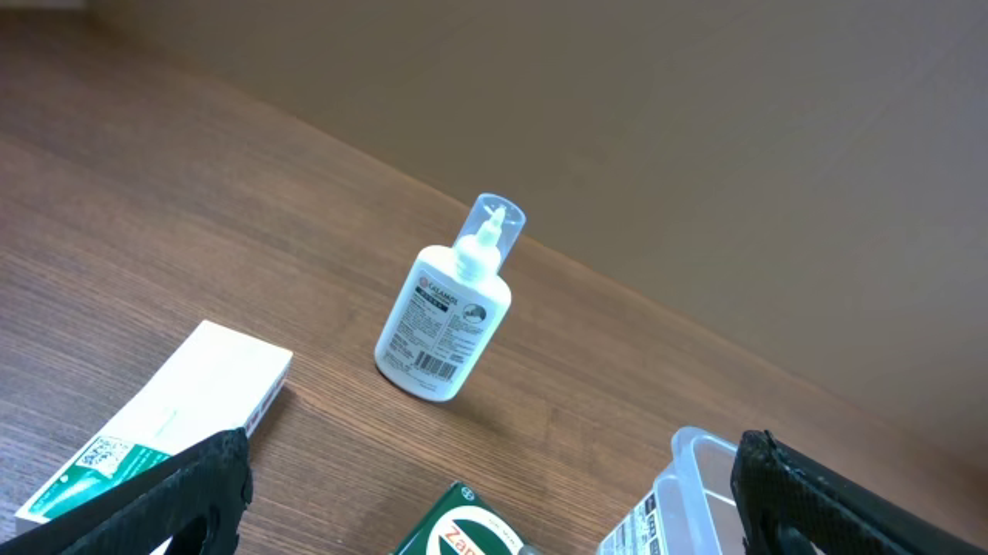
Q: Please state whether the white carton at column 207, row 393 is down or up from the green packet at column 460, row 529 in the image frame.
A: up
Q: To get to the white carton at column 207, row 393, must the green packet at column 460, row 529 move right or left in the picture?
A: left
